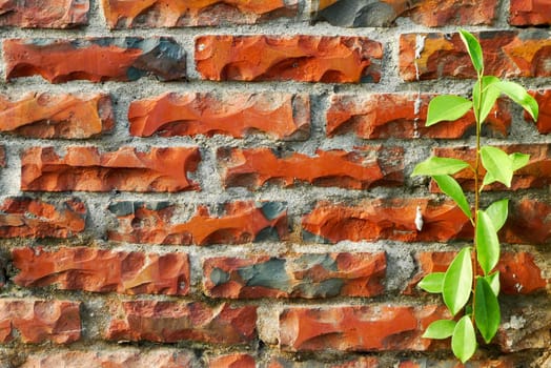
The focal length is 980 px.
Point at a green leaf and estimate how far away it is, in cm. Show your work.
Pixel: (457, 282)
Endpoints: (452, 313), (465, 248)
Size in pixels = sqrt((465 - 452)^2 + (313 - 248)^2) = 66 px
Actual size: about 7.7 cm
Depth = focal length * actual size / size in pixels = 980 * 7.7 / 66 = 114.3 cm
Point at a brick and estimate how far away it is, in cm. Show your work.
Pixel: (288, 58)
Endpoints: (196, 56), (381, 58)
Size in pixels = sqrt((381 - 196)^2 + (58 - 56)^2) = 185 px
Actual size: about 22.6 cm
Depth = focal length * actual size / size in pixels = 980 * 22.6 / 185 = 119.7 cm
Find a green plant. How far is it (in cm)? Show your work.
Pixel: (482, 219)
Endpoints: (463, 361), (475, 39)
Size in pixels = sqrt((475 - 463)^2 + (361 - 39)^2) = 322 px
Actual size: about 37.4 cm
Depth = focal length * actual size / size in pixels = 980 * 37.4 / 322 = 113.8 cm
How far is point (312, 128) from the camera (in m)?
1.210
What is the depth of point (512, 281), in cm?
121.6
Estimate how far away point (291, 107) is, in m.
1.203
